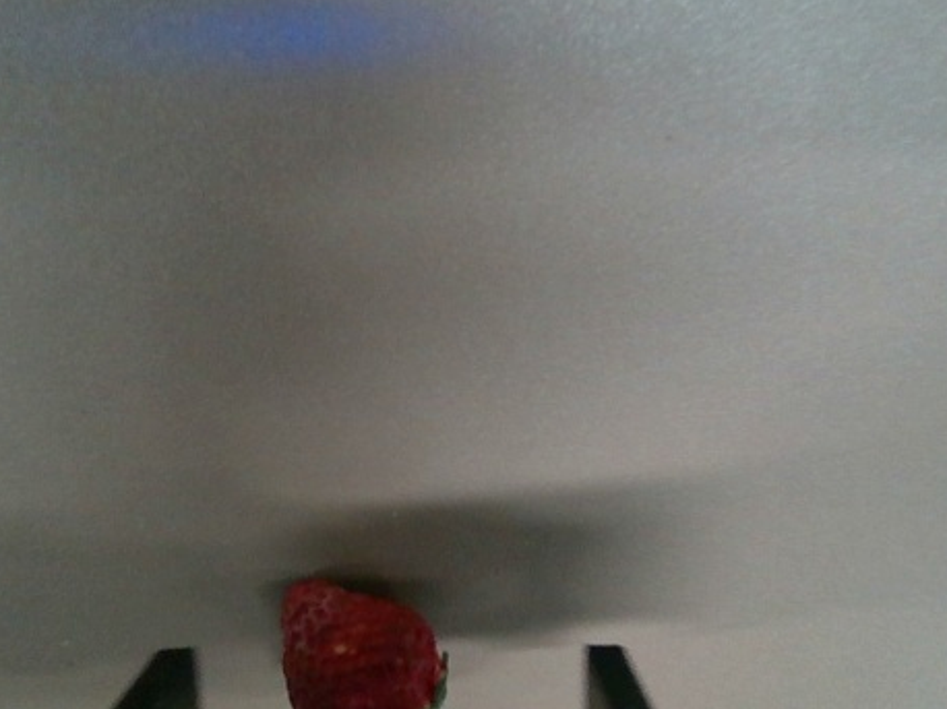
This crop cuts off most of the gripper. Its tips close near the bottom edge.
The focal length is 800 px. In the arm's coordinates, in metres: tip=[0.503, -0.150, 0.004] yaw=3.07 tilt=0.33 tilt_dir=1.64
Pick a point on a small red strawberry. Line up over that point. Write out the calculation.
Small red strawberry: pixel (364, 664)
Going straight down, the gripper lands at: (392, 674)
Error right in the image ~ -0.005 m
Error up in the image ~ 0.012 m
Image right, in the arm's axes = (cos(yaw), sin(yaw)) = (cos(3.07), sin(3.07)) = (-0.997, 0.072)
Image up, in the arm's axes = (-sin(yaw), cos(yaw)) = (-0.072, -0.997)
Move = error right * image right + error up * image up = -0.005 * (-0.997, 0.072) + 0.012 * (-0.072, -0.997) = (0.004, -0.012) m
New position = tip + move = (0.503, -0.150) + (0.004, -0.012) = (0.507, -0.162) m
Distance to move = sqrt(0.004**2 + (-0.012)**2) = 0.013 m
Lined up to begin with (within 0.02 m)? 0.013 < 0.02, so yes
